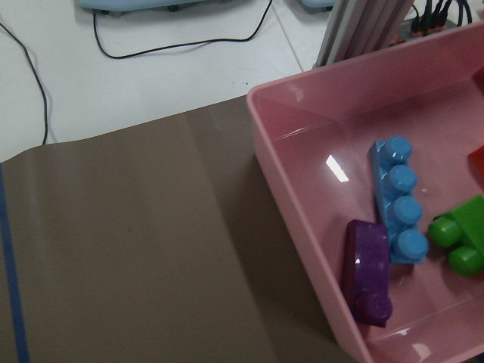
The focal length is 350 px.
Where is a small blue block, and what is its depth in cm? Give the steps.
Pixel: (395, 181)
Opposite edges: (388, 140), (409, 263)
Apparent size = √((409 − 388)² + (263 − 140)²) = 125 px
Real size ≈ 12.3 cm
Distance from the camera = focal length × real size / apparent size = 350 × 12.3 / 125 = 34.4 cm
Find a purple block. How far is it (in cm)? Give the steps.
Pixel: (365, 281)
Opposite edges: (363, 222), (367, 324)
Apparent size = √((367 − 363)² + (324 − 222)²) = 102 px
Real size ≈ 9.1 cm
Distance from the camera = focal length × real size / apparent size = 350 × 9.1 / 102 = 31.2 cm
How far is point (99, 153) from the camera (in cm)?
38.4
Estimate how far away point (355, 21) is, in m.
0.304
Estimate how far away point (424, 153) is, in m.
0.388
